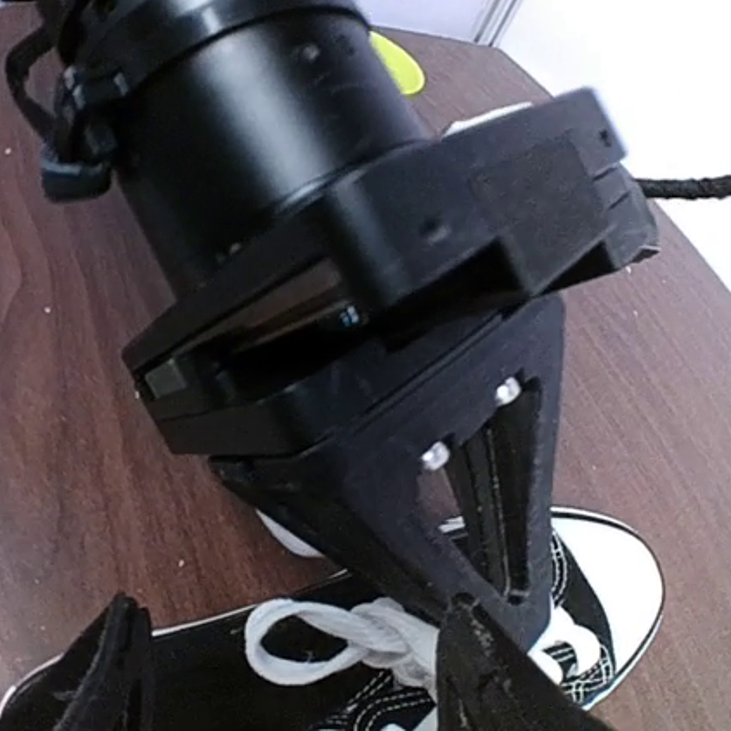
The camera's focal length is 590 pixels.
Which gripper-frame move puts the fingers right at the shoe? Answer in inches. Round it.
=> Roughly 1 in to the right, 3 in down and 1 in forward.
